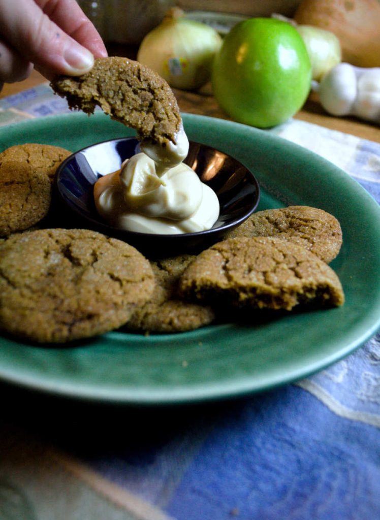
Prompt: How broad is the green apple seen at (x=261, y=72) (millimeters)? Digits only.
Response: 76

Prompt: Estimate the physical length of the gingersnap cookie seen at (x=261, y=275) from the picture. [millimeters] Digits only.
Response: 65

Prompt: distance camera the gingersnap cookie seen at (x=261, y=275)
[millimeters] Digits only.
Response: 297

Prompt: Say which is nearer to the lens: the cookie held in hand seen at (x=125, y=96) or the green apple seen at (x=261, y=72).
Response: cookie held in hand

